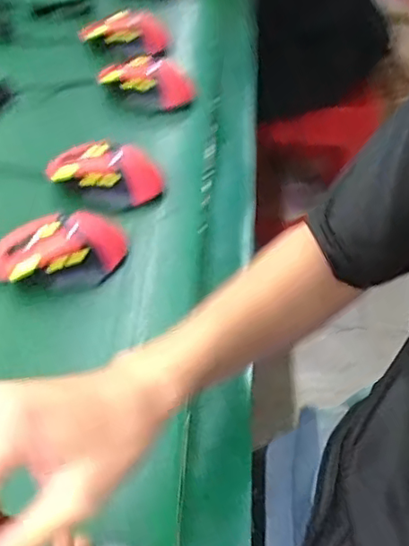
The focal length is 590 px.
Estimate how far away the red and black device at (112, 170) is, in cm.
62.9
